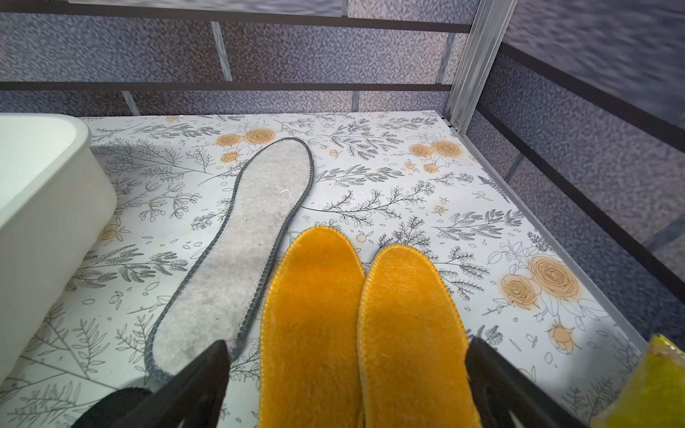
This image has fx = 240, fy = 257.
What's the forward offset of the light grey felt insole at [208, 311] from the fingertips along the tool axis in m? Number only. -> 0.058
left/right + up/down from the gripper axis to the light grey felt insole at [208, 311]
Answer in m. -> left: 0.096, down: 0.041
